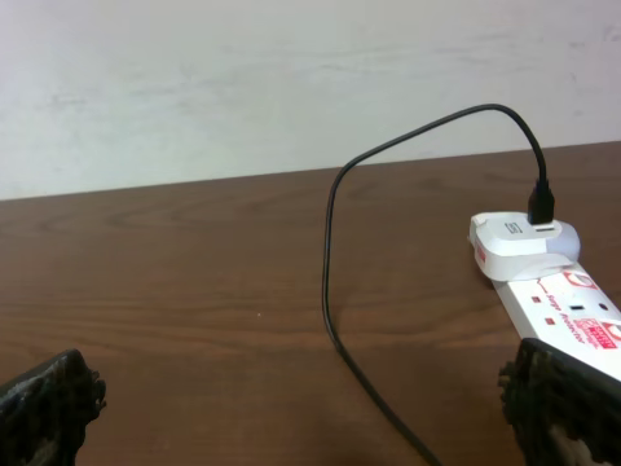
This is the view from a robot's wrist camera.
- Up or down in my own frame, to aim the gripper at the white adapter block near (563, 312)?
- down
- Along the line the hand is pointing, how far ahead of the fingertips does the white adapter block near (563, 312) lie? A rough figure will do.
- 17 cm
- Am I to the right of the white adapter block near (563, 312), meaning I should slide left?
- no
